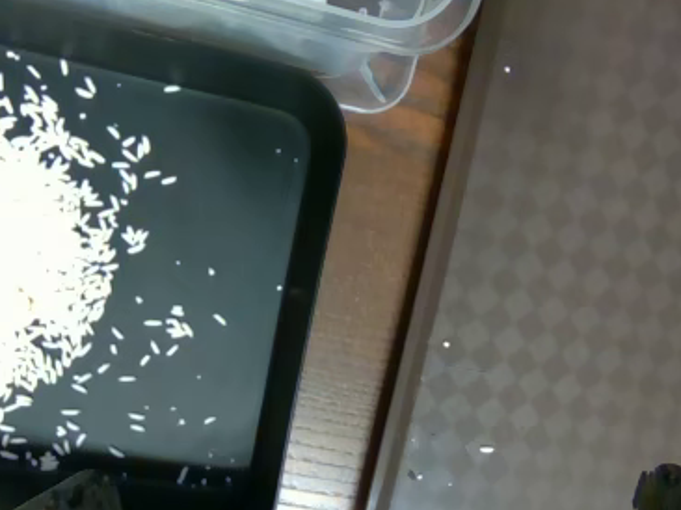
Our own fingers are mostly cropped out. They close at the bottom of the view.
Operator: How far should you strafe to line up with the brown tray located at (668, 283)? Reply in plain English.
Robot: Lining my fingers up with the brown tray located at (668, 283) takes a sideways move of 14.3 centimeters right.
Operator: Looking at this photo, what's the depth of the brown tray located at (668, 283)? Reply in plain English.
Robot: From the lens, the brown tray located at (668, 283) is about 29.3 centimeters away.
